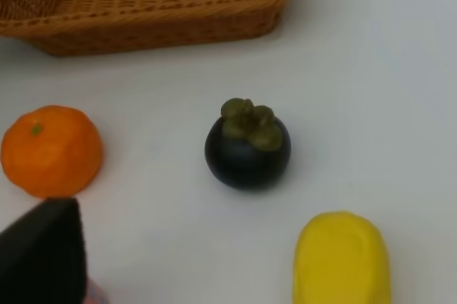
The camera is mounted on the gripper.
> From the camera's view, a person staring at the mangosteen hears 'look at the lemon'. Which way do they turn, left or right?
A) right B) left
A)
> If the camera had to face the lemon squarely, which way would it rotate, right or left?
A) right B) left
A)
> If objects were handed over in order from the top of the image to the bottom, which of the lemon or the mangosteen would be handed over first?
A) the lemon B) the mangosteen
B)
